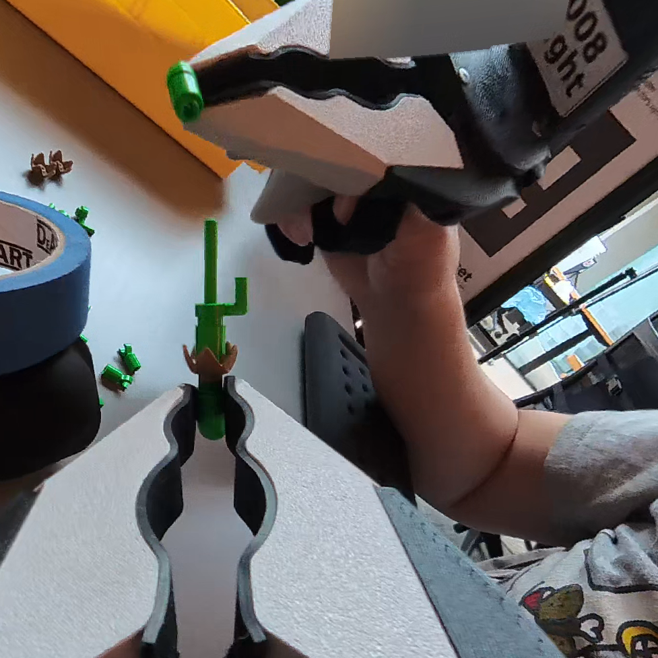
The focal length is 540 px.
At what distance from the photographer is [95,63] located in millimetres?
430

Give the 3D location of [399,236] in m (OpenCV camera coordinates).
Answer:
(0.025, -0.037, 0.264)

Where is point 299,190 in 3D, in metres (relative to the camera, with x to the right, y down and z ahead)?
(-0.015, -0.046, 0.207)

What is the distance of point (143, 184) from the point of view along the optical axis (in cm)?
38.7

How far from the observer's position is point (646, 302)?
5516mm

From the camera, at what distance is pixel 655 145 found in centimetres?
61.5

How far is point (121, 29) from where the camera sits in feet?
1.38

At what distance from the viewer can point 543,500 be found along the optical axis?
404 millimetres

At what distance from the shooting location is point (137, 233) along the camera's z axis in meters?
0.34

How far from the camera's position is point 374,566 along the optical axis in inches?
3.08

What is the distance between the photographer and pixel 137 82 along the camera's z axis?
44.5 centimetres
